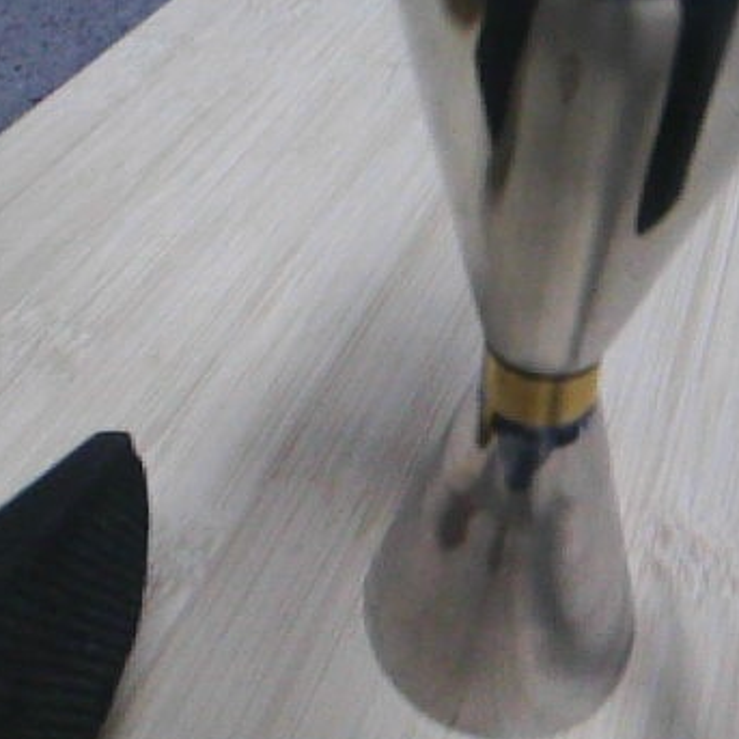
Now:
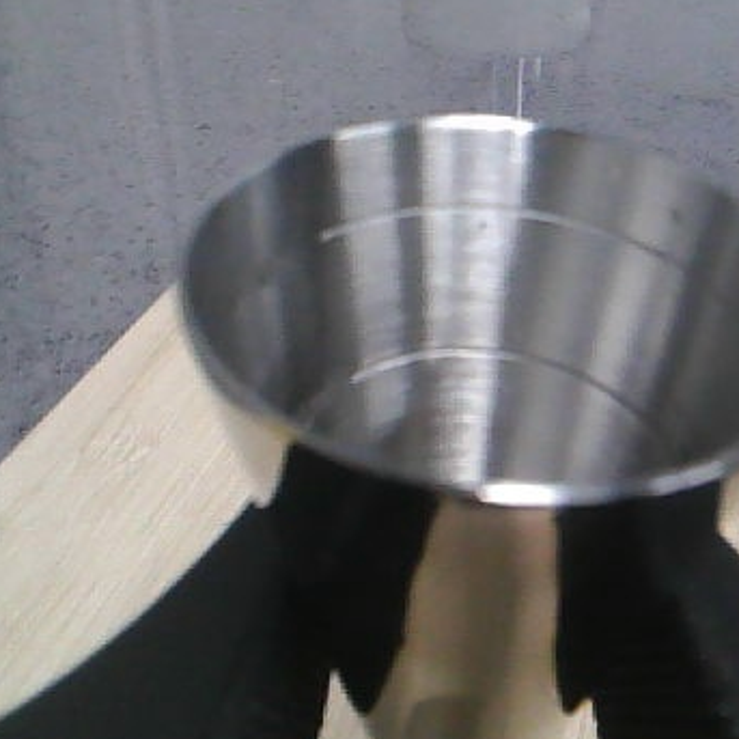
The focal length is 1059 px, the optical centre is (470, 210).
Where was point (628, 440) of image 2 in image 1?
moved
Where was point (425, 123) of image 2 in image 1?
moved
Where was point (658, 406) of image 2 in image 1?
moved
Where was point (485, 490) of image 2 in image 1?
moved
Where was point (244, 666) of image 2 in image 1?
on the gripper
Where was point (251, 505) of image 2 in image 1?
on the gripper
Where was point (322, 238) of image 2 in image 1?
moved
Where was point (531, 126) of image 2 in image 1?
moved
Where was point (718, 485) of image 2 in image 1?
on the gripper
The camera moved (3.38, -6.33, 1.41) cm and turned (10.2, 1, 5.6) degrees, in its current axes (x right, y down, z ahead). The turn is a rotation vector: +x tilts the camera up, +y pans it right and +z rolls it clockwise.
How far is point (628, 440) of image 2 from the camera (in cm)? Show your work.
Match in image 1: it moved, so can't triangulate
Depth ≈ 10.0 cm
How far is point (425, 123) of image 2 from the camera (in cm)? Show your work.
Match in image 1: it moved, so can't triangulate
Depth ≈ 9.6 cm
